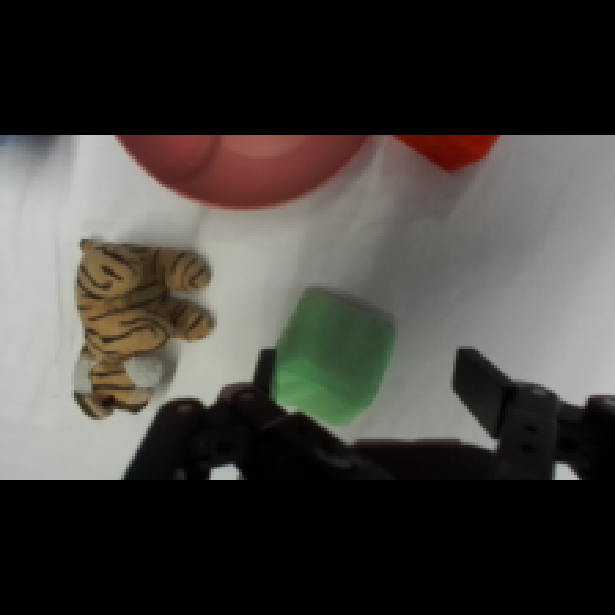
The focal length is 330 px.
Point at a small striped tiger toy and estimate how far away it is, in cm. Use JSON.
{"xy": [130, 322], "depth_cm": 21.9}
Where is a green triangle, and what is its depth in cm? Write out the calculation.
Location: (333, 355)
Edge pixels: (280, 336), (382, 377)
Span in the image = √((382 − 280)² + (377 − 336)²) = 110 px
Physical span ≈ 7.6 cm
Distance from the camera = focal length × physical span ÷ span in the image = 330 × 7.6 ÷ 110 = 22.8 cm
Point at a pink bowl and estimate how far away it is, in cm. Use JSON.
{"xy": [240, 166], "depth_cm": 23.7}
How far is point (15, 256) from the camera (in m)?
0.28
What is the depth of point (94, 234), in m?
0.27
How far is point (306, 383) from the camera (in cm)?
23.0
